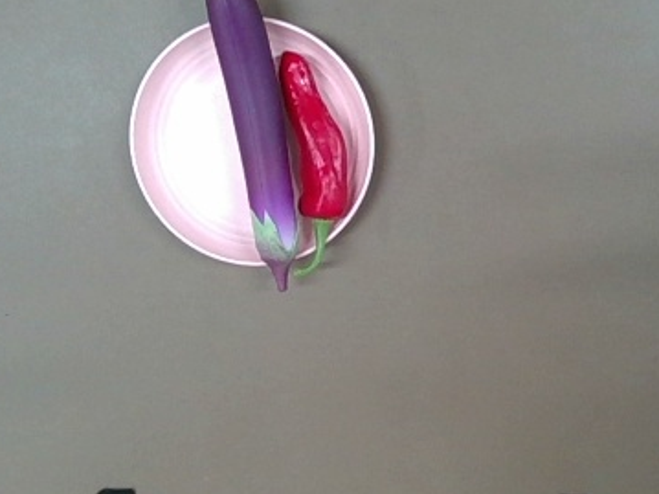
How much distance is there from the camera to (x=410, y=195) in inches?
23.71

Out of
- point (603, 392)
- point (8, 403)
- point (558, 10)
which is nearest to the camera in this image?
point (558, 10)

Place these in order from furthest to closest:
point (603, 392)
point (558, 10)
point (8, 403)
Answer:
1. point (8, 403)
2. point (603, 392)
3. point (558, 10)

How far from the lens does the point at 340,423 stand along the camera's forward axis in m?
0.649

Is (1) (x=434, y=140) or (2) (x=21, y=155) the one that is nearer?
(1) (x=434, y=140)

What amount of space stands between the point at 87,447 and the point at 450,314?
362 mm

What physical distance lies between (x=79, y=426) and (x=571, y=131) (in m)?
0.516

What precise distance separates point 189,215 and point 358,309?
6.49 inches

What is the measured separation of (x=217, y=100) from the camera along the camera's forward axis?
1.964ft

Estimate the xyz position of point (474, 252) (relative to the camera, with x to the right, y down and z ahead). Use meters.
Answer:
(0.125, 0.005, 0.606)

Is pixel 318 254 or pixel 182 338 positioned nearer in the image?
pixel 318 254

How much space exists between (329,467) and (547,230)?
29.5 cm

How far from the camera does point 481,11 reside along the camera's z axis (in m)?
0.567

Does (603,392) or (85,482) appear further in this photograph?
(85,482)

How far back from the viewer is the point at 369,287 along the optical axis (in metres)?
0.621

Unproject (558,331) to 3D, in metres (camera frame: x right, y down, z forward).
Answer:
(0.203, 0.074, 0.611)

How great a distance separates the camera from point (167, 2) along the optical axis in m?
0.593

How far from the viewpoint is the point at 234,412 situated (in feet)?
2.160

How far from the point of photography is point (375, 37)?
0.581 m

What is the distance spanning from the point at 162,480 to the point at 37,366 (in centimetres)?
15.5

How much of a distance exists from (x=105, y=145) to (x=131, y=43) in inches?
3.47

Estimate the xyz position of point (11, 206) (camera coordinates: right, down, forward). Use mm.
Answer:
(-273, -34, 641)

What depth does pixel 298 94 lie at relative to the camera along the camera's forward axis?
556mm
